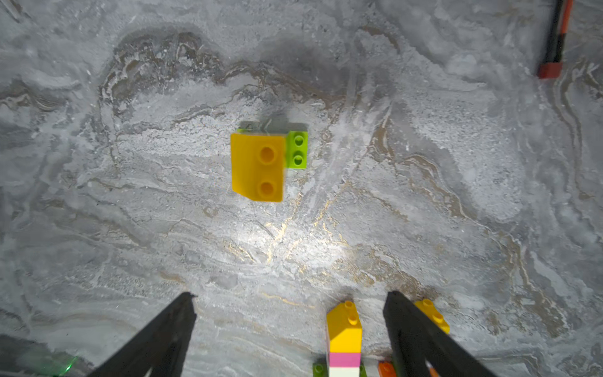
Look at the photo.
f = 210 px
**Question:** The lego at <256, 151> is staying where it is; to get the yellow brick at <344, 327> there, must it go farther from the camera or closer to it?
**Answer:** Closer

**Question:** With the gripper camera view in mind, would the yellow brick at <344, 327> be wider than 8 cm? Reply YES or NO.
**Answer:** NO

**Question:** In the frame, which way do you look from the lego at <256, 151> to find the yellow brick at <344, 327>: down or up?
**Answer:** Down

